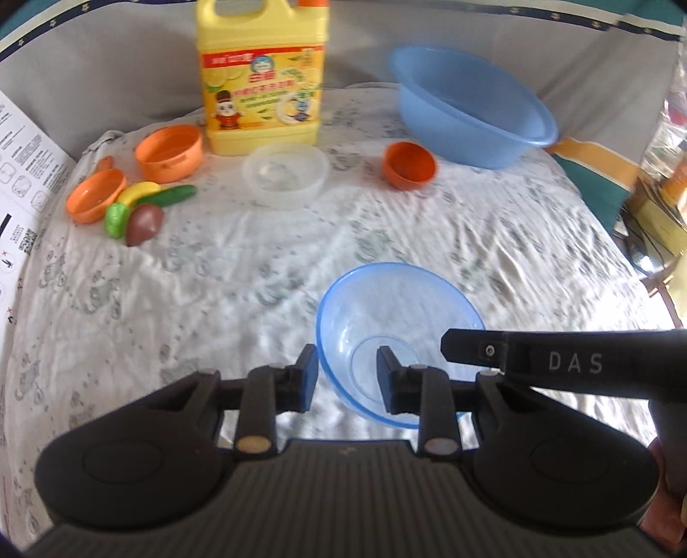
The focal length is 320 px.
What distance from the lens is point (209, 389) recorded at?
0.274 feet

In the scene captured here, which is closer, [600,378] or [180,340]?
[600,378]

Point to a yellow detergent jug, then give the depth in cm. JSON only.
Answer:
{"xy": [262, 81], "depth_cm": 30.7}

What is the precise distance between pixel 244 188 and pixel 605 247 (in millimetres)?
523

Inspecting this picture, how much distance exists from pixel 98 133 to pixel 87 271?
0.34 metres

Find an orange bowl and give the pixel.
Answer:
[170, 153]

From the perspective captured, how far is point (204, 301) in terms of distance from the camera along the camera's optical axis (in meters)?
0.26

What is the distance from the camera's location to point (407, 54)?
1.357ft

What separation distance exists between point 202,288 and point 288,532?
0.860 ft

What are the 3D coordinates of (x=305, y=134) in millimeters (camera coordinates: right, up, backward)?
(-53, 184, -385)

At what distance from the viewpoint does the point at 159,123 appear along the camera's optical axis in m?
0.41

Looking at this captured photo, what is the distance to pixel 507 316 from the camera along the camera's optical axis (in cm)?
28.5

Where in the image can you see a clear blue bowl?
(399, 326)

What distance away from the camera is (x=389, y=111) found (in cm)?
46.4

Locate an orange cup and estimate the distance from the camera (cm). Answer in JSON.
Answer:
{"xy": [409, 165], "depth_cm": 37.6}

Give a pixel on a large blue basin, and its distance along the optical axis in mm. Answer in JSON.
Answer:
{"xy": [472, 107], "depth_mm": 508}

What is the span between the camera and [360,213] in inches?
13.37

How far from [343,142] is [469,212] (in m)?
0.19

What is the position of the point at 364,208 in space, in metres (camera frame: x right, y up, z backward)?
(0.019, 0.074, -0.346)

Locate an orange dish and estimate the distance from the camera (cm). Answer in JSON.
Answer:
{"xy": [94, 195], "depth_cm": 31.8}

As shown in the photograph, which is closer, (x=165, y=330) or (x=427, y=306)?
(x=427, y=306)

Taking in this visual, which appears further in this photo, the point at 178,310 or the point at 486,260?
the point at 486,260

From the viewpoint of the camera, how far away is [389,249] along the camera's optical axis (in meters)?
0.32
